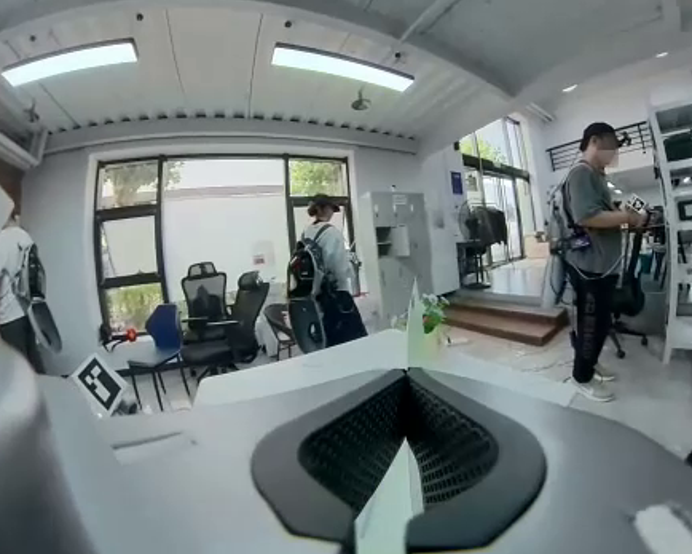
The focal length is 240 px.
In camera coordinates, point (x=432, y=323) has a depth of 2.1 feet.
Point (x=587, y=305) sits 3.0 feet from the camera.
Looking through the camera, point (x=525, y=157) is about 15.2 feet away.
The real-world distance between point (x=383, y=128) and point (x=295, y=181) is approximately 5.1 feet.
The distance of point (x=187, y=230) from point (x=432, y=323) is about 10.9 feet.
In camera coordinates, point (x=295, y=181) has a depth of 11.2 feet.
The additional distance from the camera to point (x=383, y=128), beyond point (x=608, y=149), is 8.3 feet.
